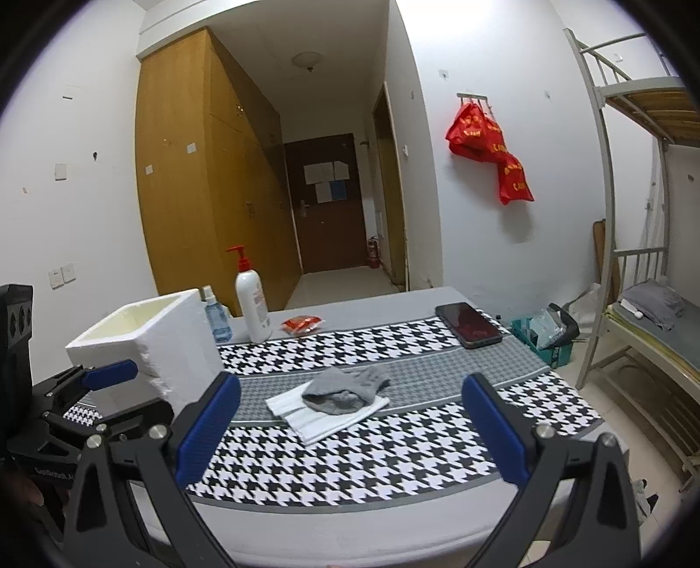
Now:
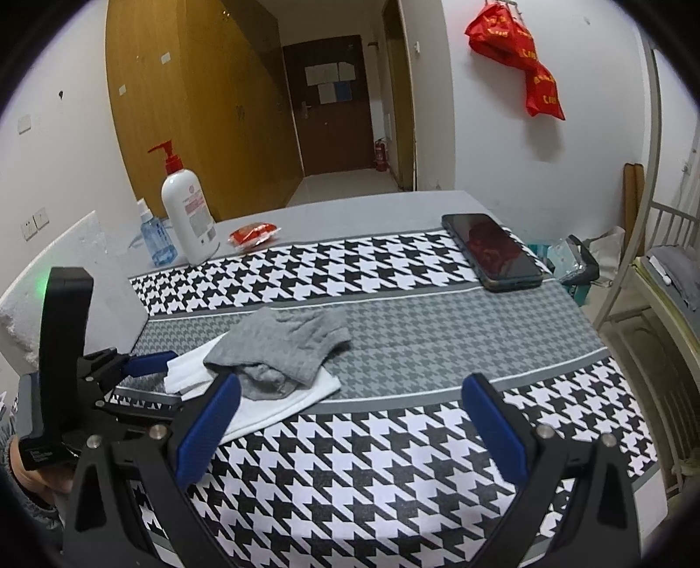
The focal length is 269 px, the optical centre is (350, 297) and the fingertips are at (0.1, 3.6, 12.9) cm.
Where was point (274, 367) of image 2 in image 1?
[353, 392]
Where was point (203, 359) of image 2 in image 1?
[301, 393]
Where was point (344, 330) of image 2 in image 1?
[387, 374]
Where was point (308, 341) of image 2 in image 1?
[366, 381]
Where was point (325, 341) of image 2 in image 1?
[377, 380]
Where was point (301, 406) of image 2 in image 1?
[367, 414]
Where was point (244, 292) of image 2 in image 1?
[308, 361]
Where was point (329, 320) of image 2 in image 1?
[377, 369]
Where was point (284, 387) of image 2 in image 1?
[357, 404]
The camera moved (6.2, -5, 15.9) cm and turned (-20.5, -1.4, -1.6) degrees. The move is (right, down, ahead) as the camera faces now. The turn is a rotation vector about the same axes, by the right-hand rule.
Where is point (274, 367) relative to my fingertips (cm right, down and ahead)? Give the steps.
In image 1: (353, 392)
Lens distortion: small
Corrected for the turn = (353, 392) rotated by (20.5, 1.4, 1.6) degrees = (358, 292)
Shift in x = 358 - 274 = 84 px
Pixels from centre = 358 - 350 = 8 px
Depth = (focal length * move right - pixels from centre * move ahead) / shift = (269 * 6.2 - 8 * 15.9) / 84 = (1667.8 - 127.2) / 84 = 1540.6 / 84 = 18.3 cm
Right of the camera ≈ -5.5 cm
Down from the camera ≈ 5.0 cm
Offset = (right, down, depth) - fingertips = (-5.5, 5.0, 18.3) - (0.1, 3.6, 12.9) = (-5.6, 1.4, 5.4) cm
Is that point where the fingertips would close? no
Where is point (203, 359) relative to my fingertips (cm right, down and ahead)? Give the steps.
In image 1: (301, 393)
Lens distortion: too large to triangulate
Depth ≈ 20.3 cm
Right of the camera ≈ -12.7 cm
Down from the camera ≈ 5.3 cm
Offset = (right, down, depth) - fingertips = (-12.7, 5.3, 20.3) - (0.1, 3.6, 12.9) = (-12.8, 1.7, 7.4) cm
Is that point where the fingertips would close? no
